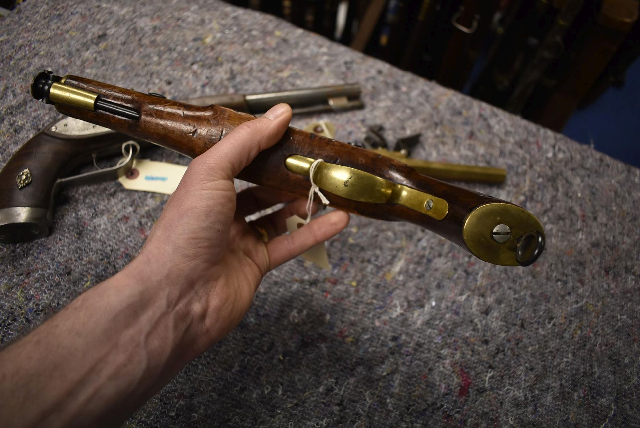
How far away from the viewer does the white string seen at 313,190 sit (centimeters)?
Roughly 28.2 centimetres
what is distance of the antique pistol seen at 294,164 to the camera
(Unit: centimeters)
Roughly 28.1 centimetres
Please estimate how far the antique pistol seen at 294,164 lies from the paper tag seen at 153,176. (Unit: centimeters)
Roughly 17.0 centimetres
